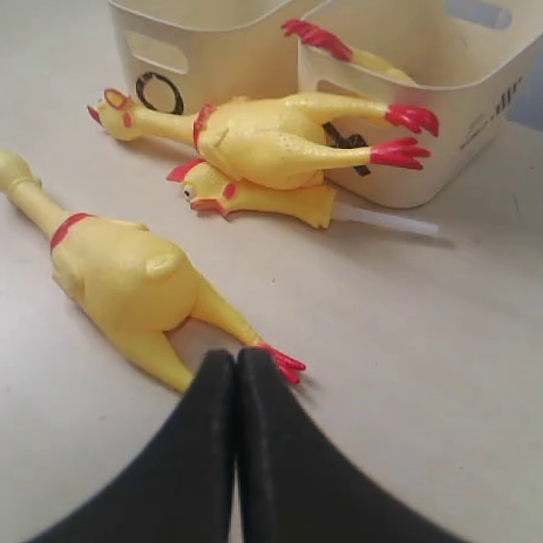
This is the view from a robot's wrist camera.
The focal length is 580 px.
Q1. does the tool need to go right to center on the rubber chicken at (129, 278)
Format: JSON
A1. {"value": false}

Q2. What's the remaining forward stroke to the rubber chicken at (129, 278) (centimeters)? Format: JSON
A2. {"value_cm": 27.4}

